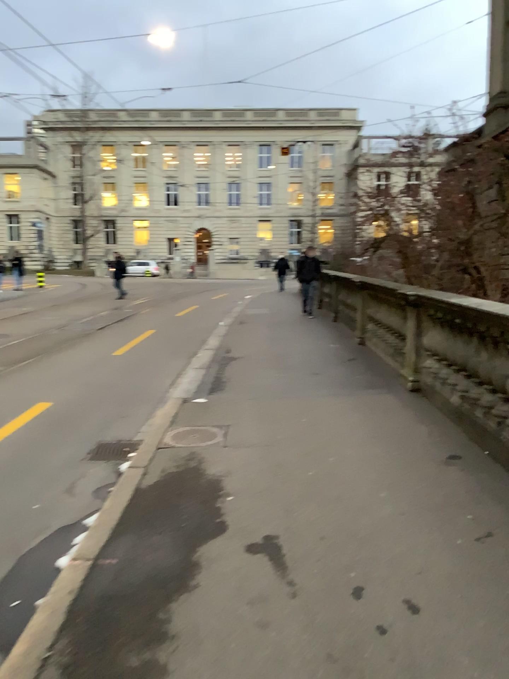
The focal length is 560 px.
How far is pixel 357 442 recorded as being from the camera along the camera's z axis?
4.41 m

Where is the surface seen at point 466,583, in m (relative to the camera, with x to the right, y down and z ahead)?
(0.96, 1.13, 2.53)

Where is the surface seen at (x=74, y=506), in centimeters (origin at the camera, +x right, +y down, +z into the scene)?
(-115, 112, 360)

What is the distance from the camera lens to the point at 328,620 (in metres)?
2.31

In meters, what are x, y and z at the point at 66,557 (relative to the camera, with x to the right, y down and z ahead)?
(-0.98, 1.18, 2.95)

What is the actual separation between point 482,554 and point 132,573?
1.71 m

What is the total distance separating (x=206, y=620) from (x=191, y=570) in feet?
1.29

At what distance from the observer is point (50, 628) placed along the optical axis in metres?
2.32

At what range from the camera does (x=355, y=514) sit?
3.23 metres

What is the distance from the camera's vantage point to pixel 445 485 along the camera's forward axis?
3580 mm

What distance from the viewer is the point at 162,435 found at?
188 inches

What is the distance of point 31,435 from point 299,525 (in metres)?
2.84

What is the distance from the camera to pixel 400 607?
238 cm

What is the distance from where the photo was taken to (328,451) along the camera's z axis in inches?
168

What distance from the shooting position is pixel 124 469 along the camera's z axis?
4078 mm

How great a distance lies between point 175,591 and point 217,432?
2.24m
